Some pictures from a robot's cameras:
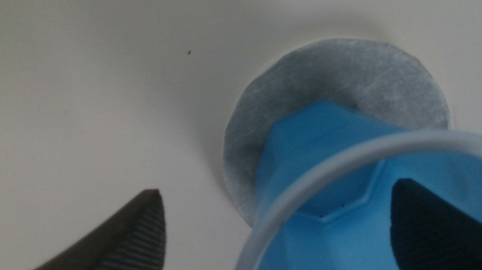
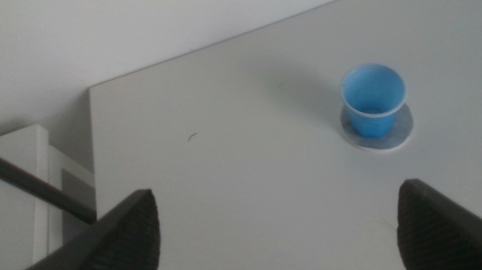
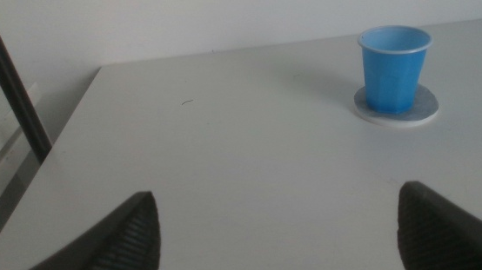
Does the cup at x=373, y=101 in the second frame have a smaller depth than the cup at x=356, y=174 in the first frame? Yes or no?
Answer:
no
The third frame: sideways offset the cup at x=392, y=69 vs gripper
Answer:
right: 0.12 m
